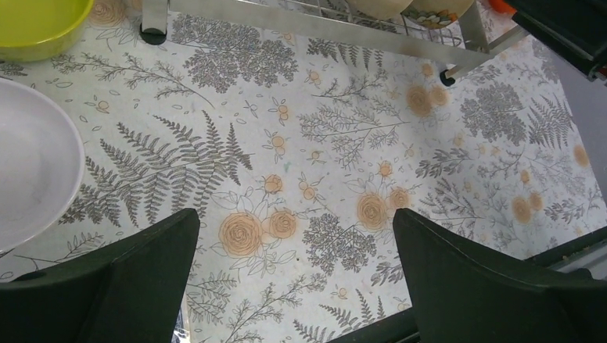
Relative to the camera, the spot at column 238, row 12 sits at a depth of 0.28 metres.
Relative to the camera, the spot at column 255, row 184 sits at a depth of 0.32 metres.
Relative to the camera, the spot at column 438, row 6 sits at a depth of 0.35 metres.
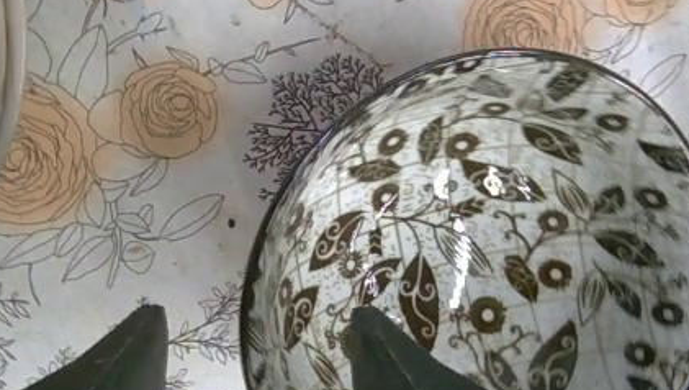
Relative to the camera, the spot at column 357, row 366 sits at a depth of 0.14 metres.
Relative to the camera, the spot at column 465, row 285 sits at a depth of 0.21 metres.
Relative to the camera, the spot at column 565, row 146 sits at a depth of 0.19 metres.
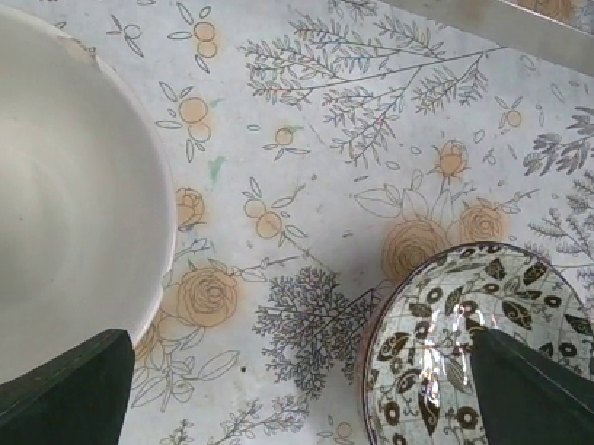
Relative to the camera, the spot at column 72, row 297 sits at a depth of 0.22 metres.
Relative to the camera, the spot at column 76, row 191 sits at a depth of 0.22 metres.
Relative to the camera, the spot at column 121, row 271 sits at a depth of 0.20 metres.
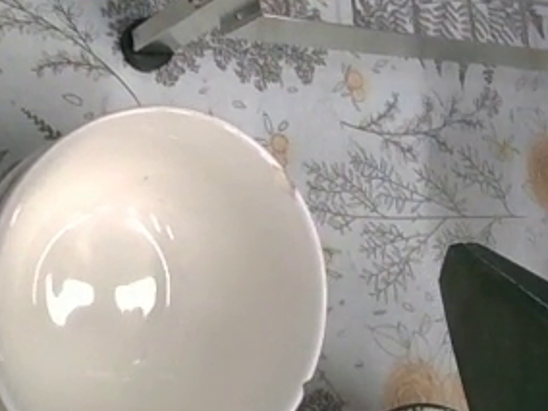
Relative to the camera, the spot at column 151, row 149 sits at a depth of 0.27 metres.
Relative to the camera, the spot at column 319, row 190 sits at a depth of 0.41 metres.
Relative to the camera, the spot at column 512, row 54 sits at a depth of 0.46 metres.
